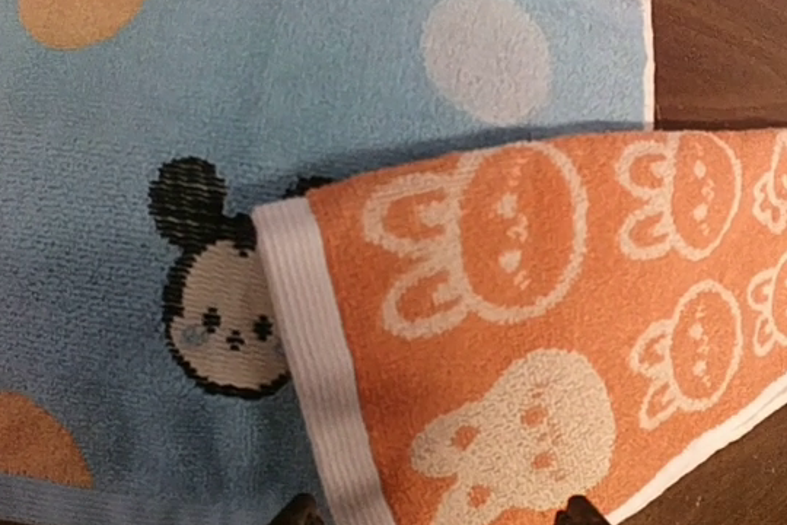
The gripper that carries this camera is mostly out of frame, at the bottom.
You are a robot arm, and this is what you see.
- vertical error from the gripper axis to the blue towel at (175, 66), wrist view: Up by 9 centimetres.
- the blue towel at (175, 66) horizontal side vs hand: Left.
- the blue towel at (175, 66) depth along approach from fingertips: 6 centimetres.
